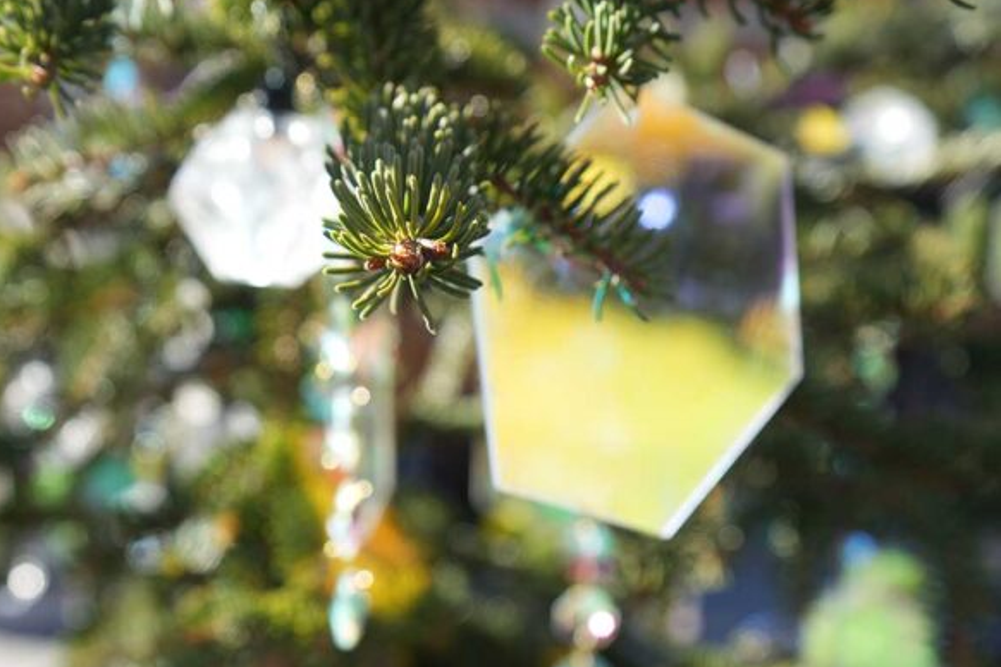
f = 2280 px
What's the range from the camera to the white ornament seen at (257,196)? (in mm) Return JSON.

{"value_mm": 540}

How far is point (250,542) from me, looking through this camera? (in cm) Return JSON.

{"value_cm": 64.7}

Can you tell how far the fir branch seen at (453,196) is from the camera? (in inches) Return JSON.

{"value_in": 15.9}

